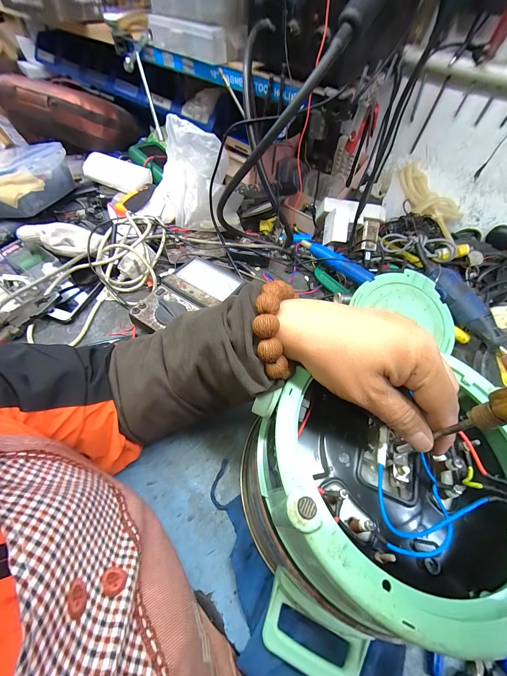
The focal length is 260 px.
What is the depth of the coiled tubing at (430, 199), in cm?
57.9
